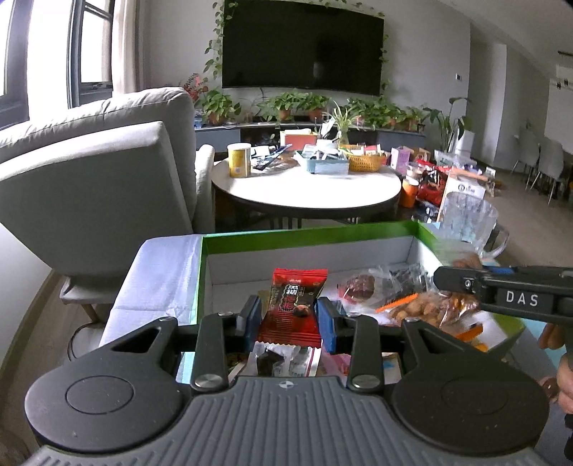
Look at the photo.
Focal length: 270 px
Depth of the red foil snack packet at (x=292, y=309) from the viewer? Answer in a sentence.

It's about 147 mm away.

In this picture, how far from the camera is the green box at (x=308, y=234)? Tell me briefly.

About 311 mm.

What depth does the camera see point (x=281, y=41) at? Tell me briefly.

Maybe 2011 mm.

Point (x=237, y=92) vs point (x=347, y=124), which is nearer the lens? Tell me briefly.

Point (x=347, y=124), by the look of it.

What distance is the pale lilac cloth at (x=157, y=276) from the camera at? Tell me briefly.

Looks like 330 mm.

